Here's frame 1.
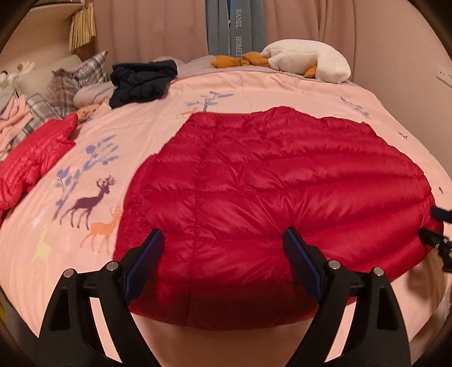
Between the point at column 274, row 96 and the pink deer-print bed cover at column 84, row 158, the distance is 604 millimetres.
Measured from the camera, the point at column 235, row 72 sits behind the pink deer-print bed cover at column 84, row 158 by 274 millimetres.
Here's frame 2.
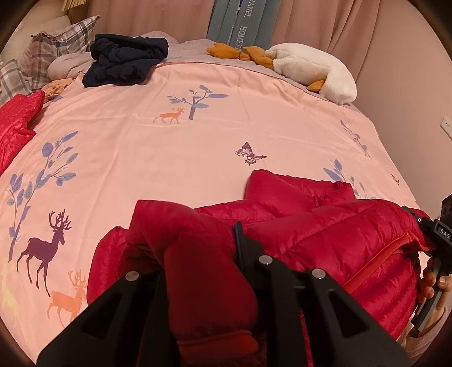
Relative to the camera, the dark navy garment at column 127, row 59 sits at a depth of 376 millimetres.
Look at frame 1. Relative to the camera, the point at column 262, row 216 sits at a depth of 110 millimetres.
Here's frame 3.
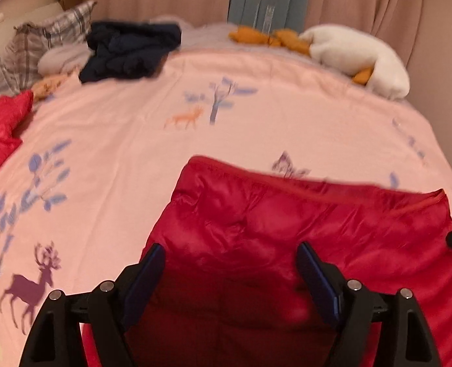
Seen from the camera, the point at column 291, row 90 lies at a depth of 474 millimetres.
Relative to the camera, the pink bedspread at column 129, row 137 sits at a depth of 280 millimetres.
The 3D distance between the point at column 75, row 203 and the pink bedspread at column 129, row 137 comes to 134 millimetres.
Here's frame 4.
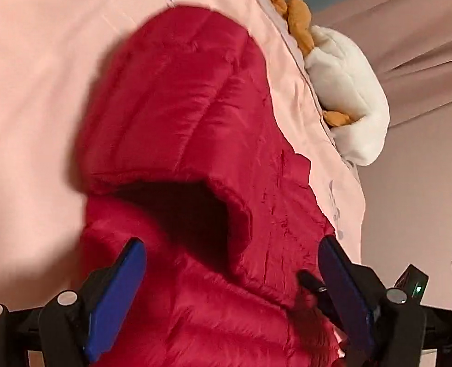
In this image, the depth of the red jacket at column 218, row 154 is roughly 138 millimetres.
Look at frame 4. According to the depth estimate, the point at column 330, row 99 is 780 millimetres from the camera.
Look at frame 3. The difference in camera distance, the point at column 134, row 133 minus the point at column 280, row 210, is 156 millimetres.
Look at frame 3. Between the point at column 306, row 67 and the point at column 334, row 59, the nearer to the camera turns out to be the point at column 306, row 67.
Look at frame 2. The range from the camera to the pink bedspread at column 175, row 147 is 275 millimetres.
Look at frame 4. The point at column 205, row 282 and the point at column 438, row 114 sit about 1836 millimetres from each other.
